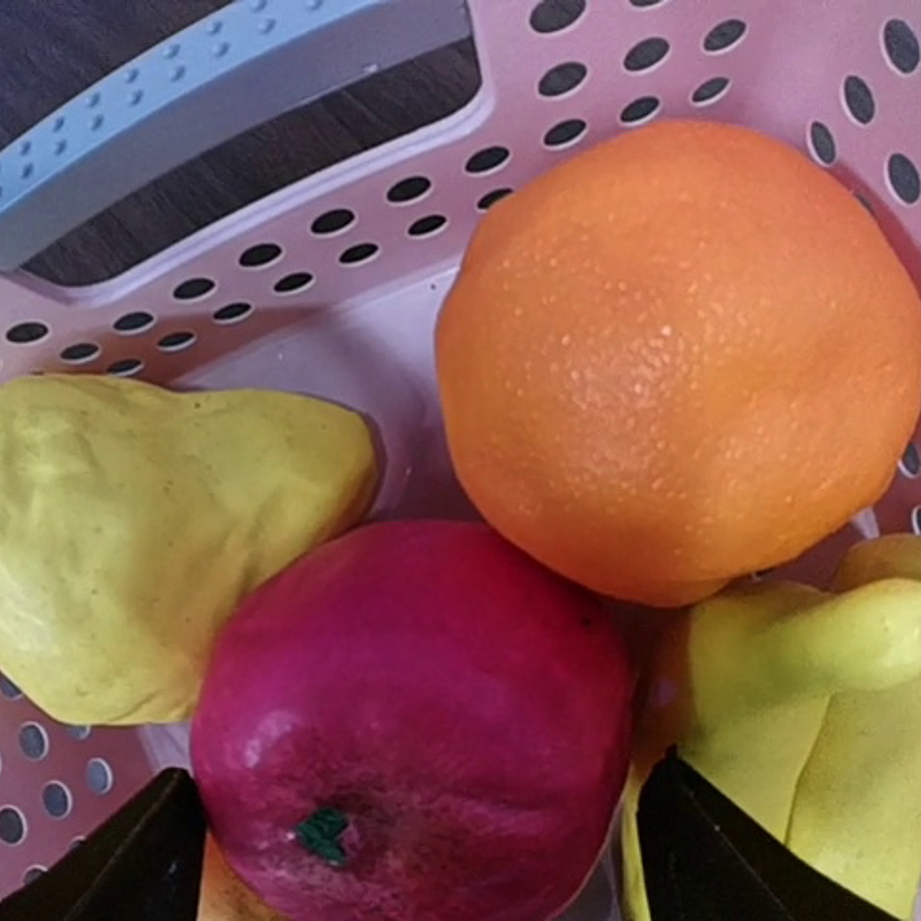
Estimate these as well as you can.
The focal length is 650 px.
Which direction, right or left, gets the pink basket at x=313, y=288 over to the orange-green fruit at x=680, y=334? right
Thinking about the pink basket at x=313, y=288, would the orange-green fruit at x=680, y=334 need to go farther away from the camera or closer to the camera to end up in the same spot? farther
